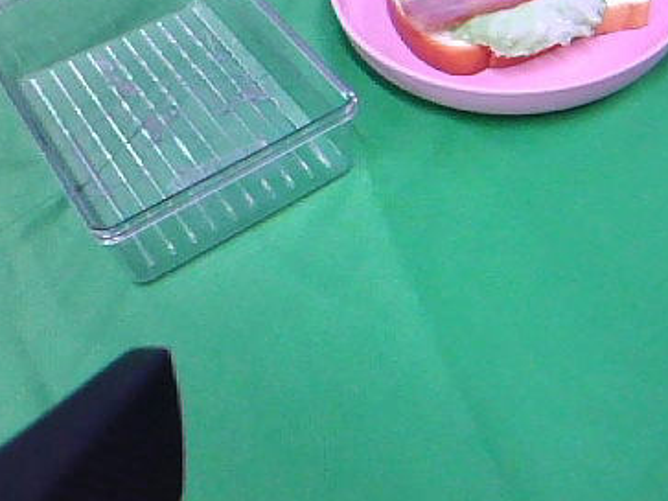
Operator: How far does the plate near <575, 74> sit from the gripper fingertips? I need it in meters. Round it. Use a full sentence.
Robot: Right now, the plate near <575, 74> is 0.39 meters from the gripper tips.
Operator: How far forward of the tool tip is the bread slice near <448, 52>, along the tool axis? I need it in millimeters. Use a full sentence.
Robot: Measured along the approach axis, the fingertips are short of the bread slice near <448, 52> by 385 millimeters.
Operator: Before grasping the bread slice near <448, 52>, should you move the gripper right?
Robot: yes
